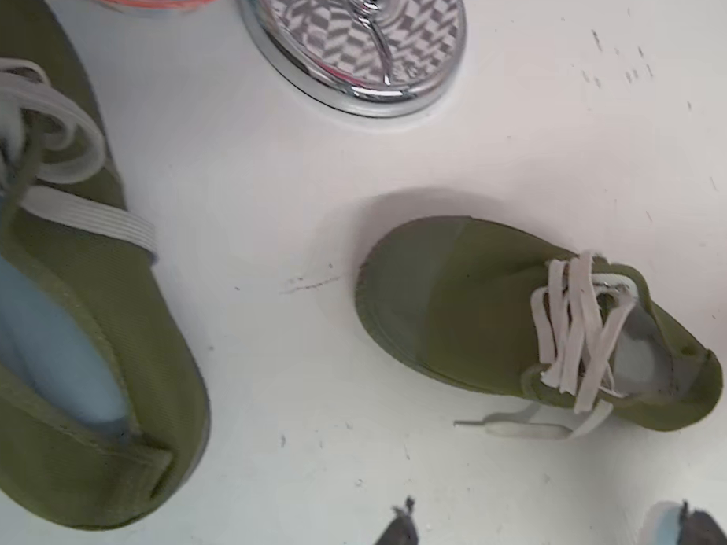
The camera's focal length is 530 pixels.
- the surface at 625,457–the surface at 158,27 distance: 410mm.
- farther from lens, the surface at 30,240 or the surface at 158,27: The surface at 158,27.
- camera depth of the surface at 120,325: 263mm.
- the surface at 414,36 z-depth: 367mm.
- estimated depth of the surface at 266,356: 325mm.
